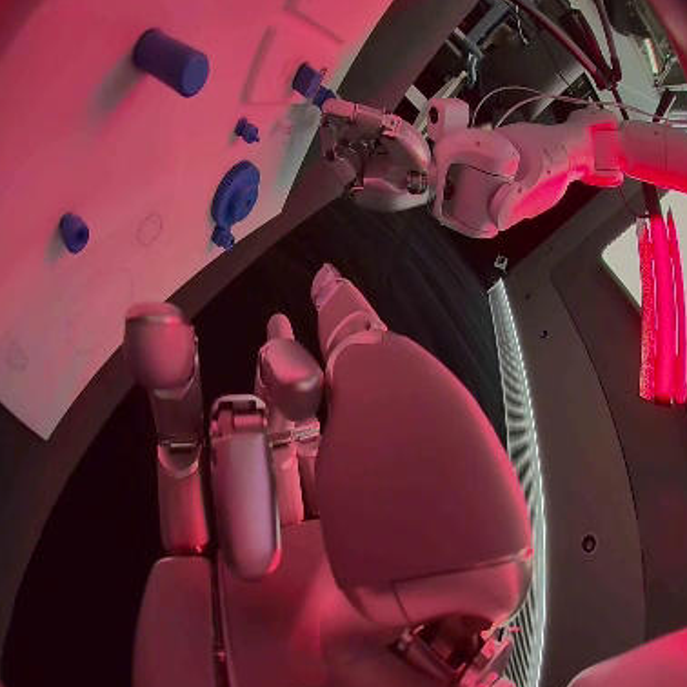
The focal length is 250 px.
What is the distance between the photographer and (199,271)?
26.9 cm

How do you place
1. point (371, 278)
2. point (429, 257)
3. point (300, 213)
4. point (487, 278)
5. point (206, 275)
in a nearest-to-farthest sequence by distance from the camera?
point (206, 275)
point (300, 213)
point (371, 278)
point (429, 257)
point (487, 278)

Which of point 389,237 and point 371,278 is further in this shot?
point 389,237

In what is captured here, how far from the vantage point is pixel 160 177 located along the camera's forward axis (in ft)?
0.414

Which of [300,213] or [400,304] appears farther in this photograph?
[400,304]

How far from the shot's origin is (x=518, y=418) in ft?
4.271

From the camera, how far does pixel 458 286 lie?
186.9cm

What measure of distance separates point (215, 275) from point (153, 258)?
16.1 cm

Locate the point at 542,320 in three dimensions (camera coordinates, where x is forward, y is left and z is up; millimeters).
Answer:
(1586, -1590, 183)

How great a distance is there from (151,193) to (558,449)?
5.339ft

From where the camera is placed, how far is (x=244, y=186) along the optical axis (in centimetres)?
20.9

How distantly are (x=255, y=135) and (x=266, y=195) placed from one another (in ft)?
0.445

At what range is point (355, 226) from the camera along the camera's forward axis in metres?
1.184

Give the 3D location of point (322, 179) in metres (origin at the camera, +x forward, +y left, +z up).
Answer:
(0.482, 0.044, 0.281)

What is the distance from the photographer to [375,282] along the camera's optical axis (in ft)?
3.506

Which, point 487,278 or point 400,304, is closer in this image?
point 400,304

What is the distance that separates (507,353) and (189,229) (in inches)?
83.83

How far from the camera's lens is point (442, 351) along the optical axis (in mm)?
1198

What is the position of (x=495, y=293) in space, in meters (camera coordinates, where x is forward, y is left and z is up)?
(2.369, -1.649, 0.467)

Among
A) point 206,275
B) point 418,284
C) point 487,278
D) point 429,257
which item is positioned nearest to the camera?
point 206,275

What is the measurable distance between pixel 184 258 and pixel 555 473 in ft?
5.097

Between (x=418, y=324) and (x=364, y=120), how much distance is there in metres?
1.012

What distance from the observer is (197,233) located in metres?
0.209
